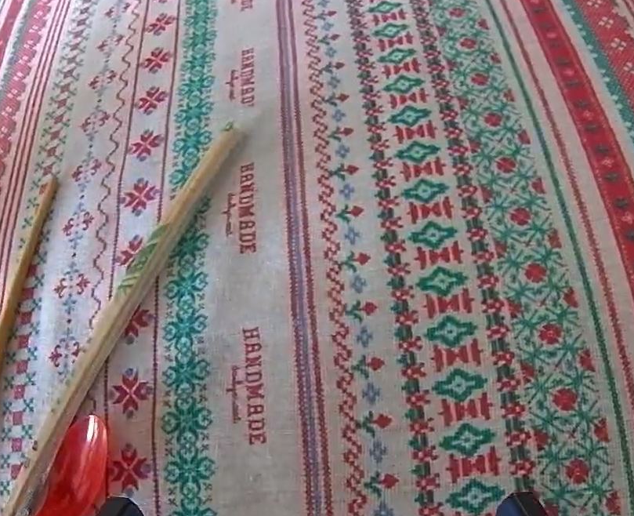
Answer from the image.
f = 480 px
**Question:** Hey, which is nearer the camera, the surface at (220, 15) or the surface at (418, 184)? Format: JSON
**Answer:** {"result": "surface at (418, 184)"}

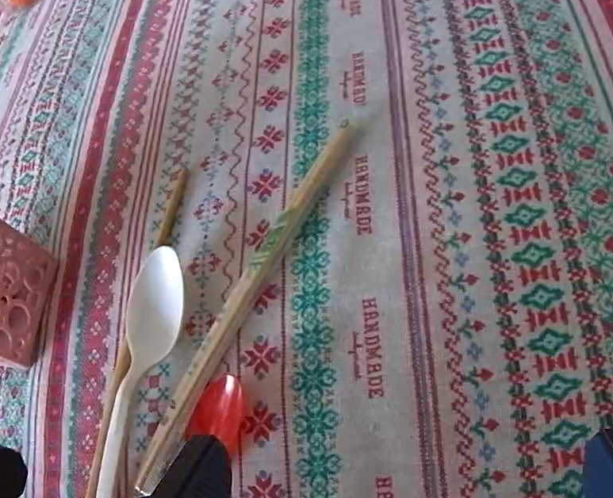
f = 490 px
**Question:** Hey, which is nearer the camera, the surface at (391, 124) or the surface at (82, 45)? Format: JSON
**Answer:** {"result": "surface at (391, 124)"}

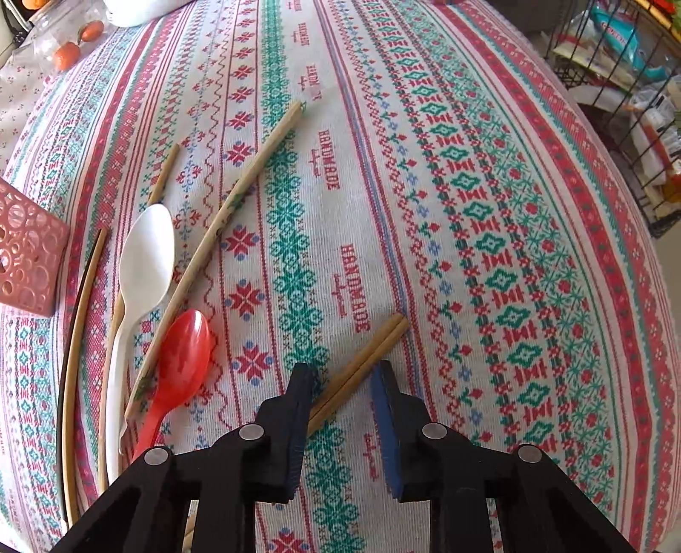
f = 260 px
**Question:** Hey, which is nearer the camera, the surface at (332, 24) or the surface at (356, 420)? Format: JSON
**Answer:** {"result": "surface at (356, 420)"}

